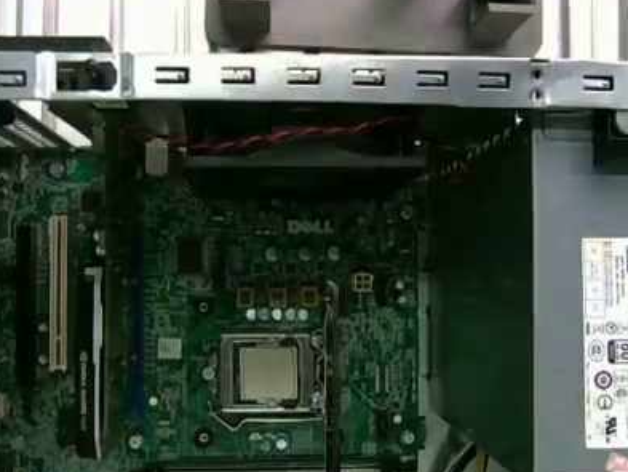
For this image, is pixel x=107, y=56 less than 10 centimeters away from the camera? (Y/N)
N
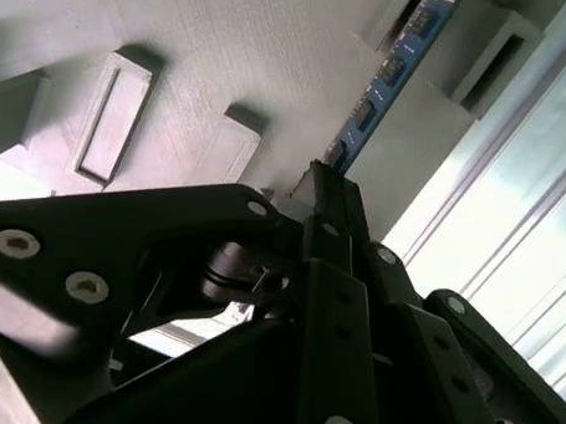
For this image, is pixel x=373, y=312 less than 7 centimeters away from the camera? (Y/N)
N
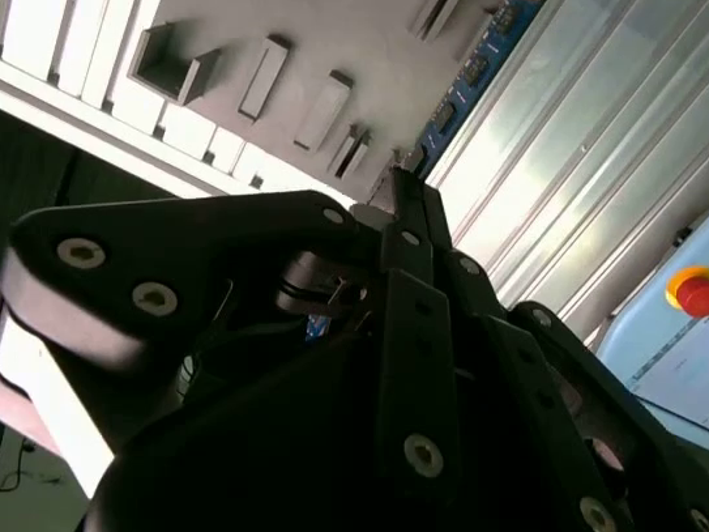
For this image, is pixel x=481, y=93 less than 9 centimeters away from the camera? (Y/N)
N
